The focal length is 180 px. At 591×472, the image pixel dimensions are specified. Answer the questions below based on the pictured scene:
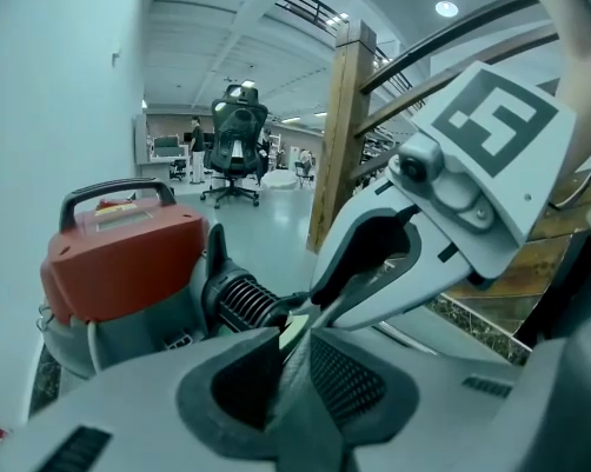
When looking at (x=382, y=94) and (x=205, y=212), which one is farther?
(x=382, y=94)

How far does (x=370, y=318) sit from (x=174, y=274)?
0.545 feet

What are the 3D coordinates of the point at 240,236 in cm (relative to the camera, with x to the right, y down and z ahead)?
(-36.5, -0.1, 115.8)

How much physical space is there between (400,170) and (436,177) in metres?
0.023

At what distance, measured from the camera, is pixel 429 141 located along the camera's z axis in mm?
81

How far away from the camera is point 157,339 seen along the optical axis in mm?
128

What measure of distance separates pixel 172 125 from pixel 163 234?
673.7 centimetres

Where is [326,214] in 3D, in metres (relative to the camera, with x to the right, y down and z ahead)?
(0.167, -0.115, 0.947)

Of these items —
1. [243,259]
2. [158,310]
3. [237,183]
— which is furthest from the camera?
[237,183]

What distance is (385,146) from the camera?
14.245ft

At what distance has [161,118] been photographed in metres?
4.213

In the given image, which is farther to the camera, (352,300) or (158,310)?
(158,310)

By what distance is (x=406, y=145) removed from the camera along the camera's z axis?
0.289 feet

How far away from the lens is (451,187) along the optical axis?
0.261 ft

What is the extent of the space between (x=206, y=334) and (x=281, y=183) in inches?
155.72

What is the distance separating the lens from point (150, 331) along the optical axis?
0.403ft

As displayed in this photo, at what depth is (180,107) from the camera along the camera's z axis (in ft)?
14.381

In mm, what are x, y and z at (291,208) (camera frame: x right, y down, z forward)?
(-46, -306, 1994)

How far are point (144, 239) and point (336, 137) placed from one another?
898 mm

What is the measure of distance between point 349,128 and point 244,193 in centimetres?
148.8

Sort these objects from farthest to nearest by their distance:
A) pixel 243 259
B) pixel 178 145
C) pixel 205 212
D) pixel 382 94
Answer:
pixel 178 145 > pixel 382 94 > pixel 205 212 > pixel 243 259

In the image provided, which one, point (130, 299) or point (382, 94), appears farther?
point (382, 94)

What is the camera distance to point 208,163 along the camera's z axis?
154.9 cm
